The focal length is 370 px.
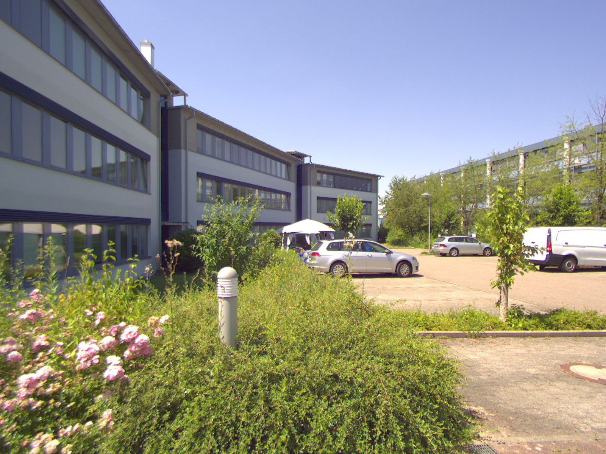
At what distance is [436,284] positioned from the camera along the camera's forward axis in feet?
38.4

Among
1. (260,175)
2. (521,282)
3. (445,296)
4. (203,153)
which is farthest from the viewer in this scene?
(260,175)

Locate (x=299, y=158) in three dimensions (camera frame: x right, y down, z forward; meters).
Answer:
(-0.36, -7.50, 42.64)

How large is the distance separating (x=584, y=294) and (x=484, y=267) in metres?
6.96

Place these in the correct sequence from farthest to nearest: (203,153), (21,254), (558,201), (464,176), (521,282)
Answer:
(464,176)
(203,153)
(558,201)
(521,282)
(21,254)

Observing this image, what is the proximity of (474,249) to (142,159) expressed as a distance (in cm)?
2270

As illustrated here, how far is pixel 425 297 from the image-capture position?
923 centimetres

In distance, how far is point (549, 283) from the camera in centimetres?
1160

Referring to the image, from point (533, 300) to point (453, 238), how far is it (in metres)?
18.7

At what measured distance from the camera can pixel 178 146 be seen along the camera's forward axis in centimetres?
2404

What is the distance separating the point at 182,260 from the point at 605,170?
29056 millimetres

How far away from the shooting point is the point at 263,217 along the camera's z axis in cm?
3556

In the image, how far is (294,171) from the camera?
140 ft

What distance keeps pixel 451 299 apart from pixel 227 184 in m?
23.6

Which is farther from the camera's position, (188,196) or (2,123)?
(188,196)

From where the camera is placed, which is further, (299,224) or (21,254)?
(299,224)

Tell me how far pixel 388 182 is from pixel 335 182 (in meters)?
7.78

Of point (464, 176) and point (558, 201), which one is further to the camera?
point (464, 176)

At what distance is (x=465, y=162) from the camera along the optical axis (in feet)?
125

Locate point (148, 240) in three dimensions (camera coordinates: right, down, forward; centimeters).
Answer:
(-817, 70, 1981)

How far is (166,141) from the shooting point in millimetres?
24280

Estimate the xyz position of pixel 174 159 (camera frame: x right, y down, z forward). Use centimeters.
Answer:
(-828, -416, 2413)

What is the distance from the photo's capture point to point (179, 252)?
63.9 ft
